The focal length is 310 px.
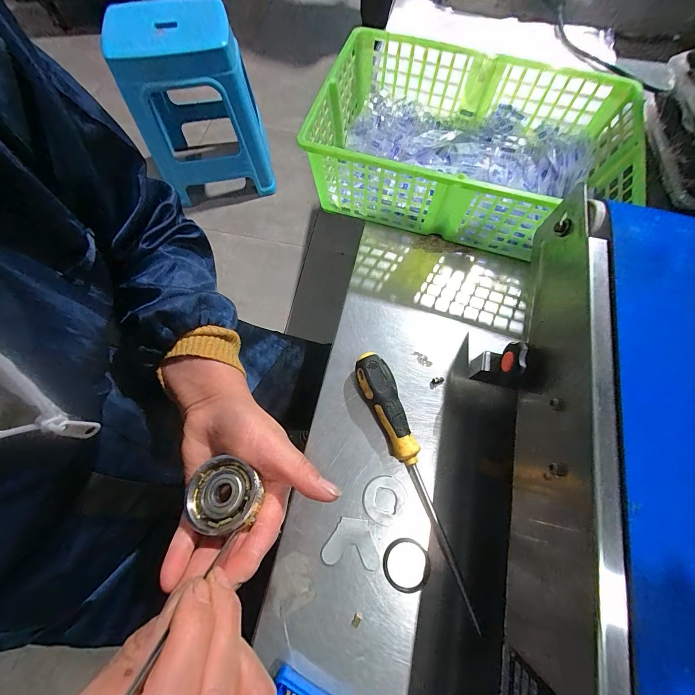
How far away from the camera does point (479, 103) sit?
419 mm

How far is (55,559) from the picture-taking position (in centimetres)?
25.2

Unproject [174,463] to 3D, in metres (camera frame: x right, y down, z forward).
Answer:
(-0.185, 0.125, 0.337)

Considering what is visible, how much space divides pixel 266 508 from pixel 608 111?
0.558 m

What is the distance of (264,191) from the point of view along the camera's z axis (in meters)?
1.272

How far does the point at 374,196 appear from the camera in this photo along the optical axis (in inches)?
14.65

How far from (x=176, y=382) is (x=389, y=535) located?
0.751ft

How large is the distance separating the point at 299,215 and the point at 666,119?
1.030 meters

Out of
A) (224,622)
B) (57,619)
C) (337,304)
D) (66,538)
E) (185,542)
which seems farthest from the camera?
(337,304)

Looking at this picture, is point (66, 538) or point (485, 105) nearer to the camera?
point (66, 538)

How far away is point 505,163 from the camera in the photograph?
411mm

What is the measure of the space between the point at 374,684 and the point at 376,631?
3.4 cm

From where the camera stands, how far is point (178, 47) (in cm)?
91.0

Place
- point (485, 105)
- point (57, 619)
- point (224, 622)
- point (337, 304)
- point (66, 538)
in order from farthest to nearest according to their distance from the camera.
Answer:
point (337, 304)
point (485, 105)
point (57, 619)
point (66, 538)
point (224, 622)

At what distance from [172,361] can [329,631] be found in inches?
10.22

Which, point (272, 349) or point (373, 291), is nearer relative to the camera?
point (373, 291)

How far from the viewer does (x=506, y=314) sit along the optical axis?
0.371 m

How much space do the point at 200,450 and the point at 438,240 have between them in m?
0.355

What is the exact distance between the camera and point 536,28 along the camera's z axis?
527 mm

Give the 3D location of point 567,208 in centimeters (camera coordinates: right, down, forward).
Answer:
(18.0, -11.3, 25.7)

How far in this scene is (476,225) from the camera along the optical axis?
36.2 cm

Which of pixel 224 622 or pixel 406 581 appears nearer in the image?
pixel 224 622

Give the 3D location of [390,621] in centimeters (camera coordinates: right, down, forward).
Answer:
(3.7, 23.2, 26.6)
